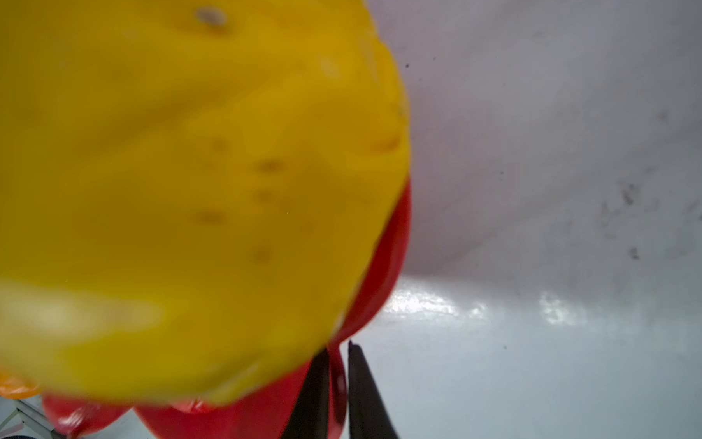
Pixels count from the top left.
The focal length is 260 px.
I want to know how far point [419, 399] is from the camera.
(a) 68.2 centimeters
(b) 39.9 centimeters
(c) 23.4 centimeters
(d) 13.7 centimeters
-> d
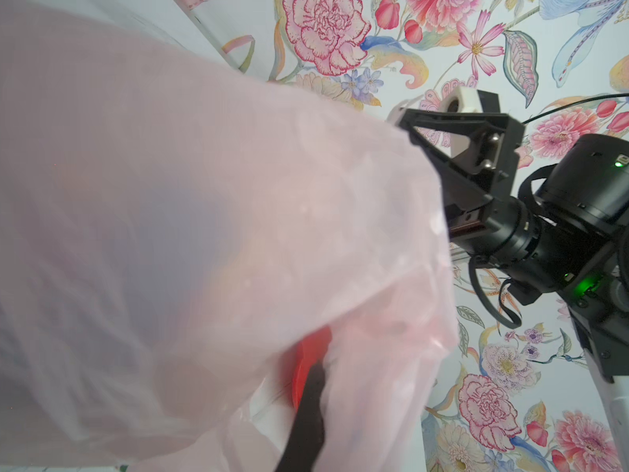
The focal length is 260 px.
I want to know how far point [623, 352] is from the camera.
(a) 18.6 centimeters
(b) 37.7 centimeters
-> a
